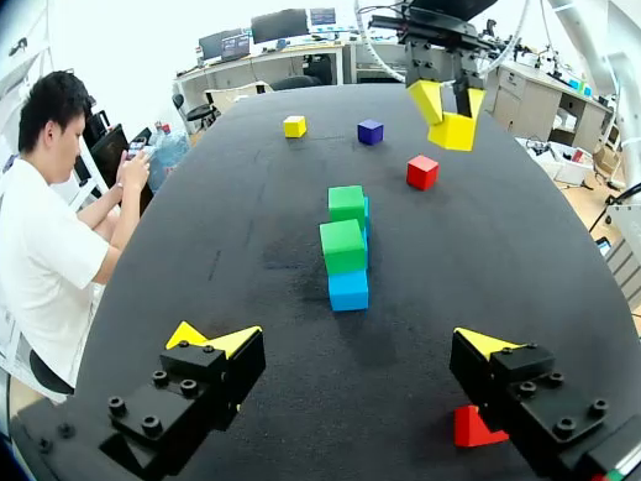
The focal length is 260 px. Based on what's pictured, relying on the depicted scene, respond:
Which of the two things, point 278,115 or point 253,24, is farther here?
point 253,24

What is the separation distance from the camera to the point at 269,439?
152mm

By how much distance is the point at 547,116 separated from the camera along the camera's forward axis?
1246 mm

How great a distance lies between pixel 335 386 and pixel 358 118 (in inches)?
18.72

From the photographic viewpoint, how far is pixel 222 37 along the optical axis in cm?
207.6

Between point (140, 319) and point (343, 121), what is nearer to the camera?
point (140, 319)

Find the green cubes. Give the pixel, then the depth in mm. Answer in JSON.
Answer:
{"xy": [342, 246], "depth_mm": 191}

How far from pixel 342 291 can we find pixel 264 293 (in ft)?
0.270

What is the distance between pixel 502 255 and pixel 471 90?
173 mm

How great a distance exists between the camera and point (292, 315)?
8.78 inches

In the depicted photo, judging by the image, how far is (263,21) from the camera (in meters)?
2.043

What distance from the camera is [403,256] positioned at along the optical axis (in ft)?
0.816

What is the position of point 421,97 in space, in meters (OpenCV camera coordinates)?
(0.081, -0.121, 0.181)

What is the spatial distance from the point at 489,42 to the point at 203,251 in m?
0.395

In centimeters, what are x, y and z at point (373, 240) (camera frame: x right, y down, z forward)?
(5.5, 0.0, 26.8)

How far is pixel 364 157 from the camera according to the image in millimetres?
377

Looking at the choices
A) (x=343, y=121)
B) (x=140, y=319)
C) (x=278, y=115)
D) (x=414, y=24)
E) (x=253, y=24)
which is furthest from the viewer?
(x=253, y=24)

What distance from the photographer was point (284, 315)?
8.80 inches
